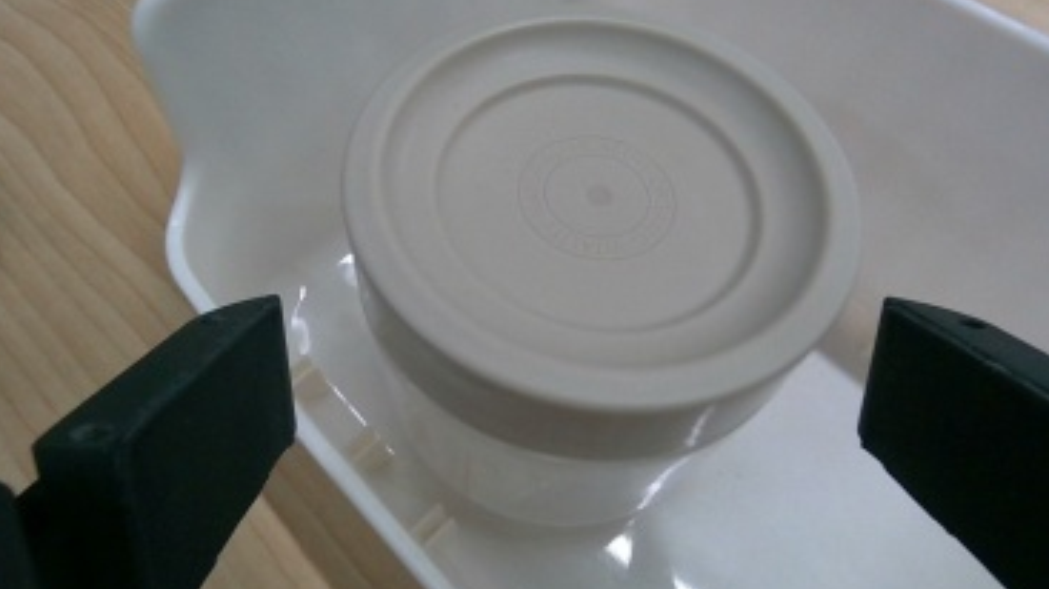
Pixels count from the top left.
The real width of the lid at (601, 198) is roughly 7.4 cm.
